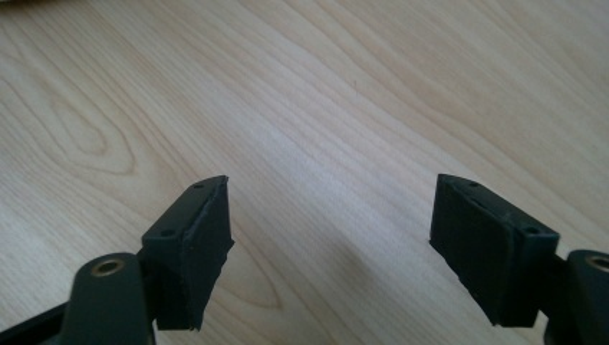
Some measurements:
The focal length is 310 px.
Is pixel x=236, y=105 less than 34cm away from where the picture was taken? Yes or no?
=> yes
